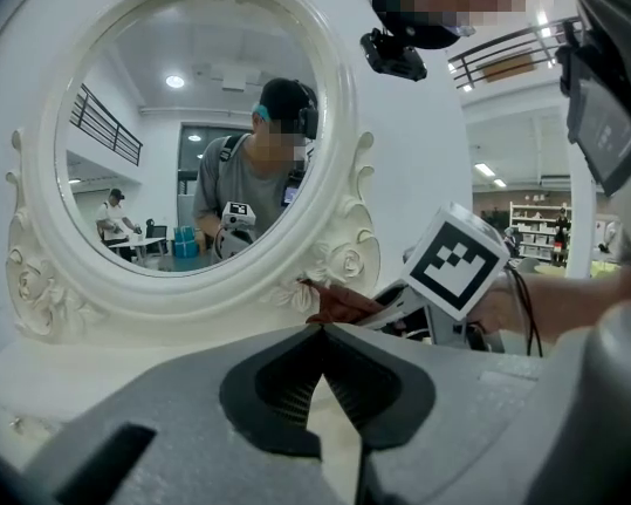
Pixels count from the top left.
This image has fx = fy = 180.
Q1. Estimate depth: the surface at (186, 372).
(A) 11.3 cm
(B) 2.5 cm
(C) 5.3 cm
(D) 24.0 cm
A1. (C) 5.3 cm

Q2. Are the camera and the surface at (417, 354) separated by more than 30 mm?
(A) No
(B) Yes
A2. (B) Yes

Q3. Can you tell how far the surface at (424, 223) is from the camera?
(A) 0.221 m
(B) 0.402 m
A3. (B) 0.402 m

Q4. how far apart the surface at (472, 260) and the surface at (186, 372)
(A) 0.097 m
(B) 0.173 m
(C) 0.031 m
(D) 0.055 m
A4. (B) 0.173 m

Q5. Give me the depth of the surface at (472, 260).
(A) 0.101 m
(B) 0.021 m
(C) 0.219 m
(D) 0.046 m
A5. (A) 0.101 m

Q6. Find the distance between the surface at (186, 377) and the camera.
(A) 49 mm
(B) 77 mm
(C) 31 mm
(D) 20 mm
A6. (A) 49 mm

